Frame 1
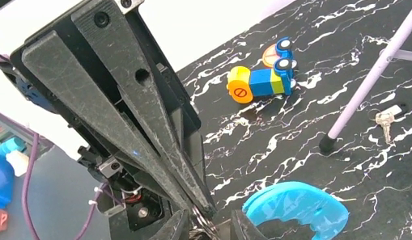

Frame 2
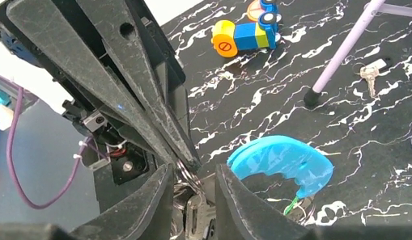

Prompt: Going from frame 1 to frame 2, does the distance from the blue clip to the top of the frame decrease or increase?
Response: decrease

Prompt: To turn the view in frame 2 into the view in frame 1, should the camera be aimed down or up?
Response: up

